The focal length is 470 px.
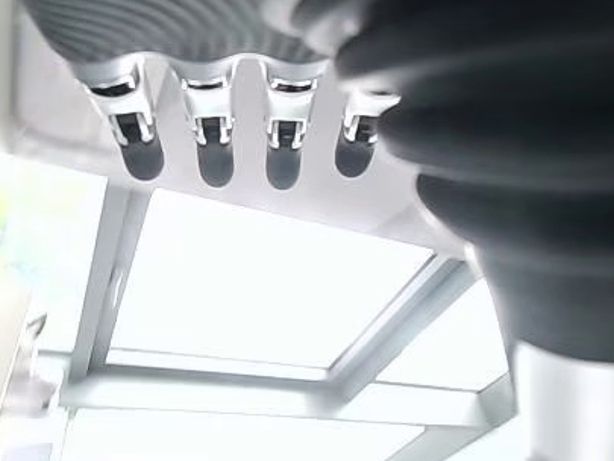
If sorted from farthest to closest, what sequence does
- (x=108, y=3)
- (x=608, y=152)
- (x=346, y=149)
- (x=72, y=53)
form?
1. (x=346, y=149)
2. (x=72, y=53)
3. (x=108, y=3)
4. (x=608, y=152)

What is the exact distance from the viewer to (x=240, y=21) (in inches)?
3.83

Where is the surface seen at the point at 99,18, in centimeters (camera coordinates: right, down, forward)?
(-4.3, -4.4, 9.6)

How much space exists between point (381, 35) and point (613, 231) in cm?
4.4

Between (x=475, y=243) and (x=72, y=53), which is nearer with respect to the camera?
(x=475, y=243)

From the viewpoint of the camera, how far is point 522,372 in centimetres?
12.8

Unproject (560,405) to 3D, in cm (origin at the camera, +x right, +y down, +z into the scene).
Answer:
(6.7, 4.7, 12.9)

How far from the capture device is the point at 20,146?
830mm

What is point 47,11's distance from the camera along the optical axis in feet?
0.324

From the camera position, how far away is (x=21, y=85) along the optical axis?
0.769 metres

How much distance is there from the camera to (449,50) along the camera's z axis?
6.3cm

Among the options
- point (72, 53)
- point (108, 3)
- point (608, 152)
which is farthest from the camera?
point (72, 53)

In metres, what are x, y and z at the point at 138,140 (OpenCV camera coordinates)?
(-0.062, -0.033, 0.170)

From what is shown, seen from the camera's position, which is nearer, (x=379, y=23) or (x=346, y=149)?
(x=379, y=23)

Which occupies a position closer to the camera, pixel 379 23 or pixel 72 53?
pixel 379 23

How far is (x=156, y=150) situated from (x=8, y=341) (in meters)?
0.651

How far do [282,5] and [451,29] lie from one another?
0.101 feet

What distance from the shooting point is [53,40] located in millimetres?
110

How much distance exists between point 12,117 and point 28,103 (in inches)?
1.34

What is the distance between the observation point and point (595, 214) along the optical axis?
0.234 ft

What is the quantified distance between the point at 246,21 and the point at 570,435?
139mm

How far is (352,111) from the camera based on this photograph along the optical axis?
0.145 metres
